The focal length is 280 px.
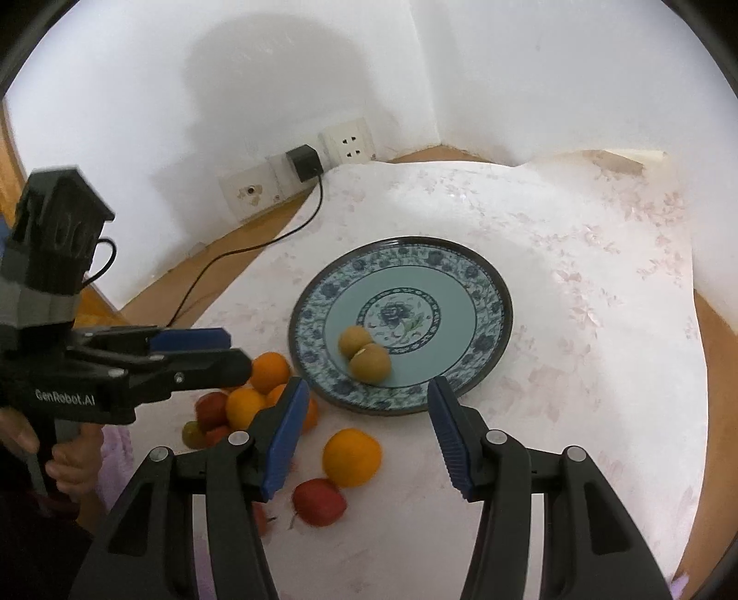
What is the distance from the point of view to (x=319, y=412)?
19.1 centimetres

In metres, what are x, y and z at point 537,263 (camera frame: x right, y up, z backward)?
(0.161, 0.044, -0.235)

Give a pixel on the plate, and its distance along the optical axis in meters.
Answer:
(498, 296), 0.203 meters

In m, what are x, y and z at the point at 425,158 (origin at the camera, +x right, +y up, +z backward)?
(0.106, 0.278, -0.465)

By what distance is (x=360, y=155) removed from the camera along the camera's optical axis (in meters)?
0.455

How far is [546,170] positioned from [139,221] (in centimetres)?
64.5

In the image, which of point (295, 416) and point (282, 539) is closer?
point (295, 416)

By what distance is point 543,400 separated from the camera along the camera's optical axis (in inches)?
6.13

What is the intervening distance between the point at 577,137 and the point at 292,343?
1.302ft

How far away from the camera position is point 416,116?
1.467 feet

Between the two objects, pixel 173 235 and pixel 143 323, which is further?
pixel 173 235

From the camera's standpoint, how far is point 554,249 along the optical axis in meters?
0.240

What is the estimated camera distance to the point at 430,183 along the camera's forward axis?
35.3cm

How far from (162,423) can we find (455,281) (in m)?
0.315

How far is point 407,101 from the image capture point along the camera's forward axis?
16.57 inches

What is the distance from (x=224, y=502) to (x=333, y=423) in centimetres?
13.9

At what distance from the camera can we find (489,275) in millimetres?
217

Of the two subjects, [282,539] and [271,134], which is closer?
[282,539]
